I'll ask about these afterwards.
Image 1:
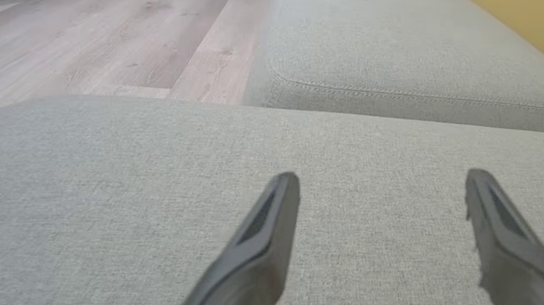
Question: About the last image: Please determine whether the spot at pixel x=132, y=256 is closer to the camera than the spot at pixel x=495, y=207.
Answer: Nope

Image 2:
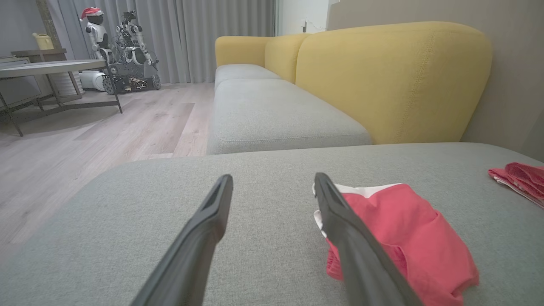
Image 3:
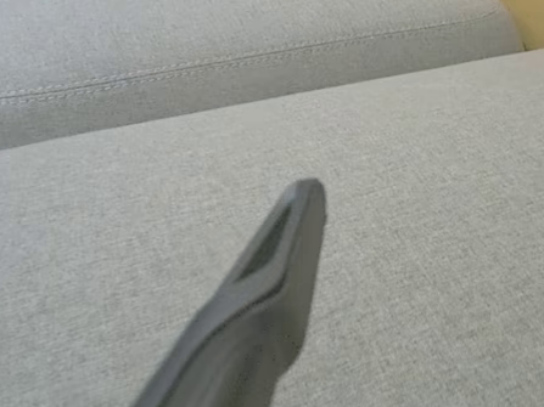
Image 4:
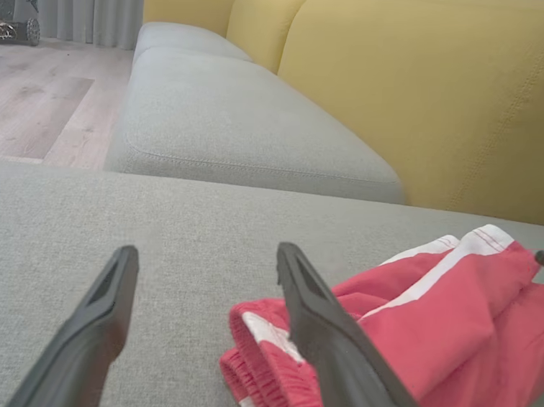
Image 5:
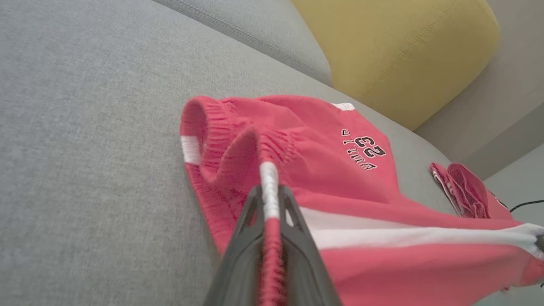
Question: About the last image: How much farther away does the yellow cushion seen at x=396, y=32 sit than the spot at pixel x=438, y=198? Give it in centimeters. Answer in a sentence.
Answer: It's 26.7 centimetres deeper.

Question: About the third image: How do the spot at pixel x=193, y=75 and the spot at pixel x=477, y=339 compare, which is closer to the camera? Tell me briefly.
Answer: The spot at pixel x=477, y=339, it seems.

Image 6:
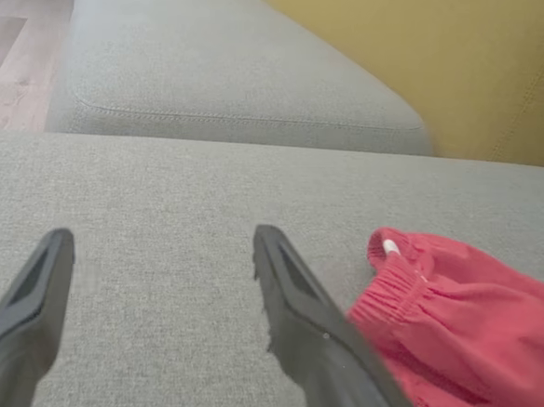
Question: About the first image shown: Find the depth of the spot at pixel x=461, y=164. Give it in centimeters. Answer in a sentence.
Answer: That's 32.8 centimetres.

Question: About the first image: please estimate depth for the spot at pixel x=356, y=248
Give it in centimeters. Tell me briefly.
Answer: About 24.8 centimetres.

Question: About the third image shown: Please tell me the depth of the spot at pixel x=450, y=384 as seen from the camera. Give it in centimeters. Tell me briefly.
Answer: Somewhere near 19.2 centimetres.

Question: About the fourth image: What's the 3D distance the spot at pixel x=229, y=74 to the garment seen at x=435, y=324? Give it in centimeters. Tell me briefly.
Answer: Best guess: 99.8 centimetres.

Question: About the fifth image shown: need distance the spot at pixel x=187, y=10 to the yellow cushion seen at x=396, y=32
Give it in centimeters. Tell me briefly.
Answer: 49.6 centimetres

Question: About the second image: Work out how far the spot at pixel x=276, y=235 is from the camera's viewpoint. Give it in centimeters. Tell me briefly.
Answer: 26.0 centimetres, roughly.

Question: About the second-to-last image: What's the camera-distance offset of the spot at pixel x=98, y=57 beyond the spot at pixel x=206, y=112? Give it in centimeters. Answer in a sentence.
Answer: The gap is 4.2 centimetres.

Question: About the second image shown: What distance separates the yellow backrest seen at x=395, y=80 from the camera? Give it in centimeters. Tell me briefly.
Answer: Somewhere near 66.2 centimetres.

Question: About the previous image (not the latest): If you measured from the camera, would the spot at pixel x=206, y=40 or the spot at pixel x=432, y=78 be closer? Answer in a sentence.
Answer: The spot at pixel x=206, y=40 is the nearer one.

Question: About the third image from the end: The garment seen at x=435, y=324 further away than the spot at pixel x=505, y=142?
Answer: Nope

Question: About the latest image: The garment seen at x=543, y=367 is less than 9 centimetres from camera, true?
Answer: Nope

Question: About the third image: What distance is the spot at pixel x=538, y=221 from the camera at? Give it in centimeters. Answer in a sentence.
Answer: The depth is 24.2 centimetres.

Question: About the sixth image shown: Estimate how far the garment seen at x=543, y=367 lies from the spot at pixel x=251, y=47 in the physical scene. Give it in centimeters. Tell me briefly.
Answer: roughly 67.7 centimetres

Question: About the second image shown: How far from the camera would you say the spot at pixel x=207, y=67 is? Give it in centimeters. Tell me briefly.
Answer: 341.2 centimetres.

